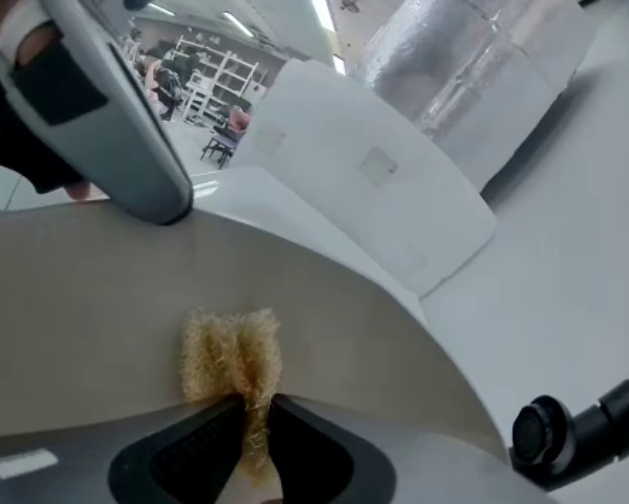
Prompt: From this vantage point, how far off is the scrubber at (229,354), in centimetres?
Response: 9.5

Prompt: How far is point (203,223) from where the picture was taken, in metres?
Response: 0.087

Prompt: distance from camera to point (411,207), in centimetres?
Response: 40.2

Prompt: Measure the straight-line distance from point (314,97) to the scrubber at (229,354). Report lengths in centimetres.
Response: 44.1

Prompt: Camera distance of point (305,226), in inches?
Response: 13.0

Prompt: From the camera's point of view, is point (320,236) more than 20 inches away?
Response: No.

